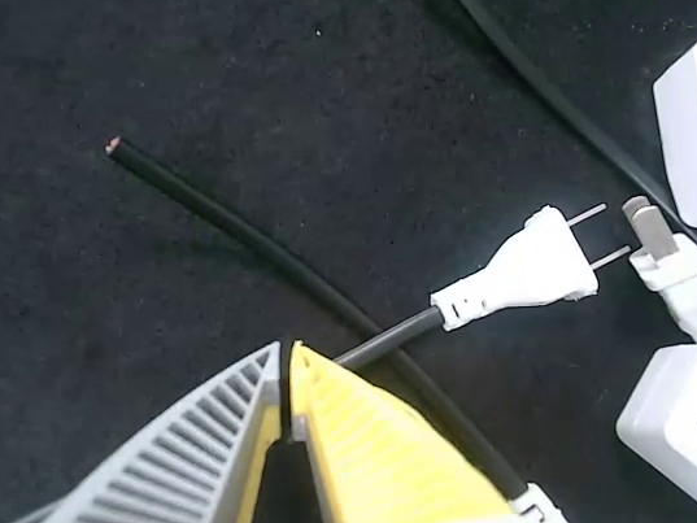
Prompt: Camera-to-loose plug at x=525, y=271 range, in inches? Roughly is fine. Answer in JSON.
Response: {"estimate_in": 6}

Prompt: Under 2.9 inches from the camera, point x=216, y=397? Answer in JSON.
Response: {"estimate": false}

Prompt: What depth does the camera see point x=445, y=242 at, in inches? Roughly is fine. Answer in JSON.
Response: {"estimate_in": 6}

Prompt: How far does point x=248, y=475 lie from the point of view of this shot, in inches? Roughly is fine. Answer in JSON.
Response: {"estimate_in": 4}

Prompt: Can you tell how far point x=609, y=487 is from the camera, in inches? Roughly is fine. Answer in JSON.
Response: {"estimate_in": 6}

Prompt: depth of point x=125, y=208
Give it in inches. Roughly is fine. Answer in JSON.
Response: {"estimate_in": 6}

